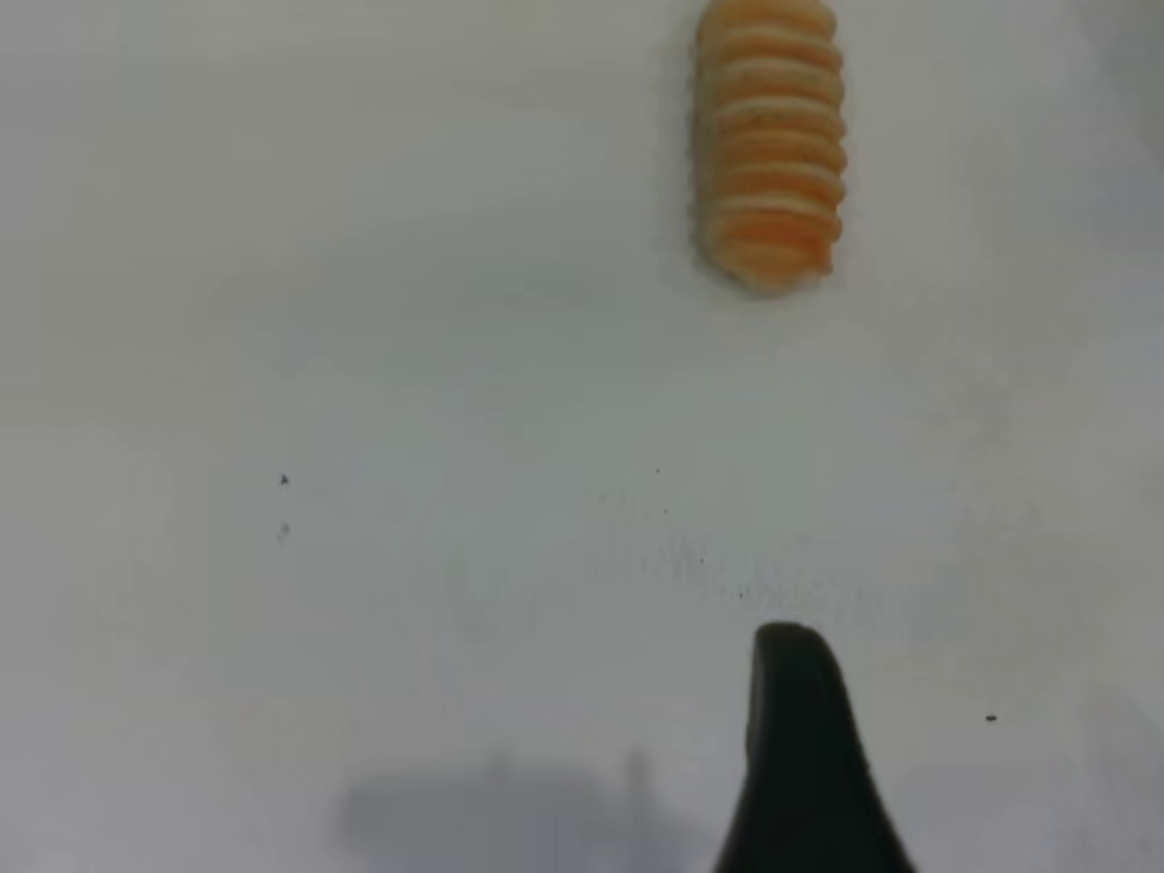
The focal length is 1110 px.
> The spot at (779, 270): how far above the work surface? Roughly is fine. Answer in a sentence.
Measured up from the work surface, the spot at (779, 270) is at 1 in.
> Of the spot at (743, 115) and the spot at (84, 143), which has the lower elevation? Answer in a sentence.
The one that's lower is the spot at (84, 143).
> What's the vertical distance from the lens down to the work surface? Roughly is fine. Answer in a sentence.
The lens's height over the work surface is 18 in.
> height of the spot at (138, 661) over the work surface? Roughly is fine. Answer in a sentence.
The spot at (138, 661) is 0 in above the work surface.
